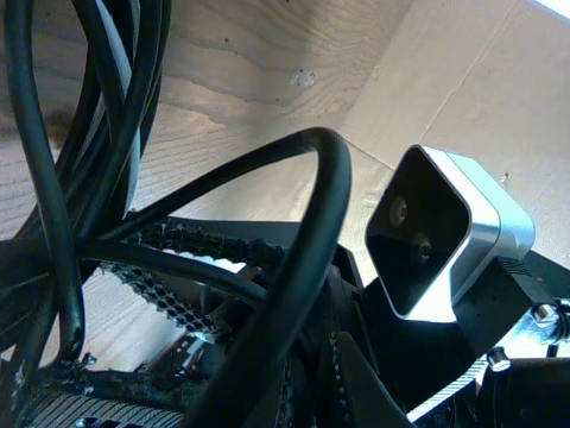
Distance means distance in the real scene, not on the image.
* **the point at (315, 108) to the point at (442, 389) dist:** 454 mm
* **real distance the point at (438, 348) to the point at (435, 19):** 821 mm
* **depth reading for the point at (434, 334):** 120 mm
* **lens-to-point at (449, 201) distance:** 101 mm
* **3D dist the point at (276, 104) to the point at (434, 334):** 282 mm
